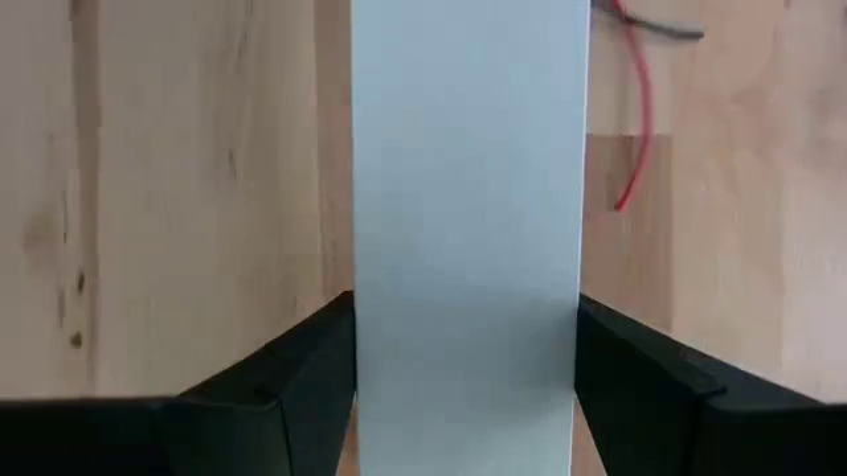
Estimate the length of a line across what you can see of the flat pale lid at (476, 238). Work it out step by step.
Physical span ≈ 4.9 cm
Edges: (354, 238), (580, 238)
Apparent span = 580 - 354 = 226 px
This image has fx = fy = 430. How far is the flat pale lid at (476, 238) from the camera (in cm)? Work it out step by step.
Distance = focal length · physical span / apparent span = 430 · 4.9 / 226 = 9.3 cm
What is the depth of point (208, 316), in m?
0.156
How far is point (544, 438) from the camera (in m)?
0.098
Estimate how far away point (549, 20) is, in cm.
8.7
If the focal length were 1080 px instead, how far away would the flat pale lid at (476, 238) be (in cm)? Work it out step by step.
Distance = focal length · physical span / apparent span = 1080 · 4.9 / 226 = 23.4 cm
